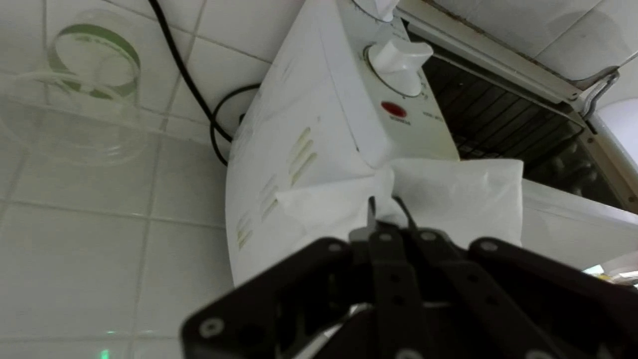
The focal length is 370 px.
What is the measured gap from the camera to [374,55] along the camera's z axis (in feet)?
0.69

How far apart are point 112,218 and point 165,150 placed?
103 millimetres

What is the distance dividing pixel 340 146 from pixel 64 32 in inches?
9.04

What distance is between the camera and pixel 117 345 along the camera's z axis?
0.962 ft

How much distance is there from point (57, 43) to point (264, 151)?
173 millimetres

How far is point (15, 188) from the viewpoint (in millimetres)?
324

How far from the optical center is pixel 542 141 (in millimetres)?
434

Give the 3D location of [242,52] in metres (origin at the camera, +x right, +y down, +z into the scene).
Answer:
(-0.075, -0.124, 0.352)

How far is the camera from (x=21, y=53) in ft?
1.09

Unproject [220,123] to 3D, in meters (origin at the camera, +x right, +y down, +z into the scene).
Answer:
(-0.115, -0.066, 0.422)

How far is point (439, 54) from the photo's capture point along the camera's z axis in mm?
332

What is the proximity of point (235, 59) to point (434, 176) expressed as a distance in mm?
263

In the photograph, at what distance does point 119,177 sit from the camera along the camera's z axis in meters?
0.37

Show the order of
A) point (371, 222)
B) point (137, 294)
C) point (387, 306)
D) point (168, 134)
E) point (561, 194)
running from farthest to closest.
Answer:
1. point (168, 134)
2. point (137, 294)
3. point (561, 194)
4. point (371, 222)
5. point (387, 306)

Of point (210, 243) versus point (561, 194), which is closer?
point (561, 194)

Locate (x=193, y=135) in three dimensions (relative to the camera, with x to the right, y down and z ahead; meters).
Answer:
(-0.151, -0.053, 0.436)

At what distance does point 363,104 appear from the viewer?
19.2 centimetres

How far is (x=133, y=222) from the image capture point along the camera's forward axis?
1.162 ft

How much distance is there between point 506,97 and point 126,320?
1.345 feet

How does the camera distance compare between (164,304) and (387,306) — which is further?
(164,304)

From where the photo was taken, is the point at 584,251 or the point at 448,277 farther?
the point at 584,251

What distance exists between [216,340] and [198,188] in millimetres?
349

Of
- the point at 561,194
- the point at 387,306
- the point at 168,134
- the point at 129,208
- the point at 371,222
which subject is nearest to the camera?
the point at 387,306
